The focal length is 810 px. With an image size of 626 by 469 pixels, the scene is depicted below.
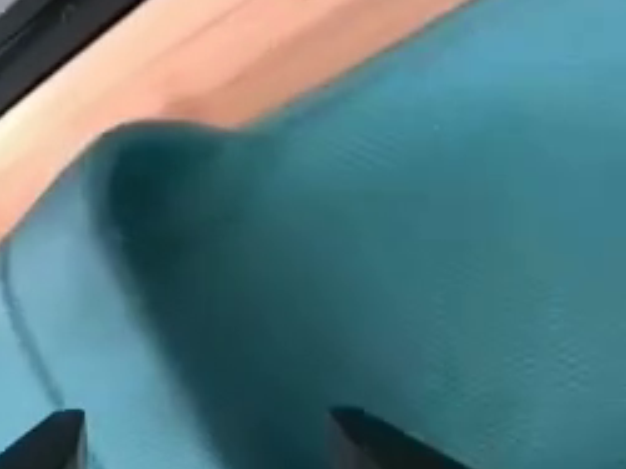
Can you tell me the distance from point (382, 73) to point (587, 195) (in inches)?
1.49

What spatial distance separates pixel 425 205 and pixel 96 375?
6.3 centimetres

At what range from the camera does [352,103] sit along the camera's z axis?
14.7 cm

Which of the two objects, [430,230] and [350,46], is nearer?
[430,230]

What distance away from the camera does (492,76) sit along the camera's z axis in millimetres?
140

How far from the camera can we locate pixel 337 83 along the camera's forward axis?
0.149m

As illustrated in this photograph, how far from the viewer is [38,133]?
0.204 meters

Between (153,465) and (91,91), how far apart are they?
4.39 inches

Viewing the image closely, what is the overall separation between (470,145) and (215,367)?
0.182 feet

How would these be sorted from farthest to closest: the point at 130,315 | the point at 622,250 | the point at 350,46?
the point at 350,46 → the point at 622,250 → the point at 130,315

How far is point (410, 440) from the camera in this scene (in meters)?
0.096

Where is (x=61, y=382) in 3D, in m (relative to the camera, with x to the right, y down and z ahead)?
(-0.041, 0.024, 0.126)

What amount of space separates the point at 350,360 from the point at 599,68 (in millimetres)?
61

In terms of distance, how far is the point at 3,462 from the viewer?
7.9cm

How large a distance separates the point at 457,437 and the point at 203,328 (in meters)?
0.049

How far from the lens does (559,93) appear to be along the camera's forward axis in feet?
0.450

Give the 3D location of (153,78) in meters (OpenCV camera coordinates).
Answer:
(-0.038, -0.037, 0.194)

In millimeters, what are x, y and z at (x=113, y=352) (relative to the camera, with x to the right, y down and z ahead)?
(-30, 18, 119)

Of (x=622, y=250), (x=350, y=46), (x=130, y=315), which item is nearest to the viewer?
(x=130, y=315)

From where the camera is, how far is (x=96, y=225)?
0.122 metres

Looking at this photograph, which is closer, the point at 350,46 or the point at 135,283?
the point at 135,283

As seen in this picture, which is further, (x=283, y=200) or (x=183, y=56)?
(x=183, y=56)

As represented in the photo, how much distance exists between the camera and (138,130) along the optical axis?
13.6 cm
